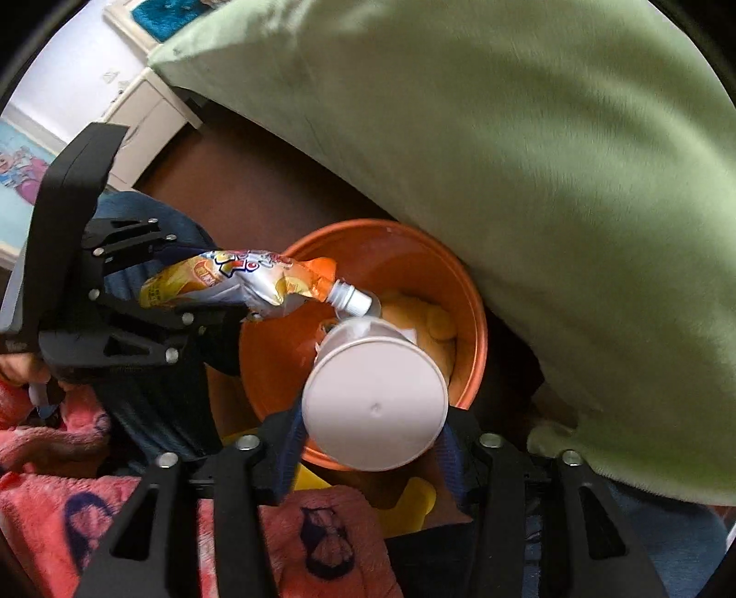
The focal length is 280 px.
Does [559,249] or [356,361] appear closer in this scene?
[356,361]

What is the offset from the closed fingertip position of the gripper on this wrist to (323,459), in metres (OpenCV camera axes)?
(-0.044, 0.091, 0.104)

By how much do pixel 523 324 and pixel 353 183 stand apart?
235mm

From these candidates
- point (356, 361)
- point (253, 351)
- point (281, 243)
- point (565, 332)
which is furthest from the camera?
point (281, 243)

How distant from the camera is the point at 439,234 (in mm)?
223

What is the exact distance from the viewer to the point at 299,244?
0.28 m

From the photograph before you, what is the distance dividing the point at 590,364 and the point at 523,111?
0.507ft

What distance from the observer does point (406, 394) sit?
8.7 centimetres

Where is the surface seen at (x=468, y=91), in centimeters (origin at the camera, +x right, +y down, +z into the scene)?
(4.2, -9.9, 8.7)

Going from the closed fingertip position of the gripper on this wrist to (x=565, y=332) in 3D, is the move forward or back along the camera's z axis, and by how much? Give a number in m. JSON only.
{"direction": "forward", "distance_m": 0.021}

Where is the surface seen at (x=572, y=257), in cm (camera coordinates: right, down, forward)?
(9.2, -2.8, 10.3)

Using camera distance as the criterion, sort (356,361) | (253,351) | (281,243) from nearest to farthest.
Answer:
(356,361)
(253,351)
(281,243)

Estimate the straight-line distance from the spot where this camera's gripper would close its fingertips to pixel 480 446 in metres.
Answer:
0.07

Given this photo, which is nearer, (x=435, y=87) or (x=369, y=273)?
(x=435, y=87)

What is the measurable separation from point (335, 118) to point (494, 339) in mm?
412

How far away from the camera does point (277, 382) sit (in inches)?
12.13

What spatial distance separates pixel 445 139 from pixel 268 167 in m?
0.78

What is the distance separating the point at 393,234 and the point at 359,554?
26.0 centimetres

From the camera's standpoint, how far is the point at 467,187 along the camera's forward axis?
141mm

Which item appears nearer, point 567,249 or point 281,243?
point 567,249

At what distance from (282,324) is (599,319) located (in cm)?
31.8

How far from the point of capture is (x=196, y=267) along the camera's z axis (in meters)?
0.16

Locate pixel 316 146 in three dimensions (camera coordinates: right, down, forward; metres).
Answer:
(-0.066, -0.211, 0.293)

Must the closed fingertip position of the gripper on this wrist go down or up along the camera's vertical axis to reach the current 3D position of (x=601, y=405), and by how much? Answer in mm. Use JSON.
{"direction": "down", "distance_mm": 29}

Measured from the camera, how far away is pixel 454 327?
0.34m

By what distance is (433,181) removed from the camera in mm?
166

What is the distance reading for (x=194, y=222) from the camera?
275mm
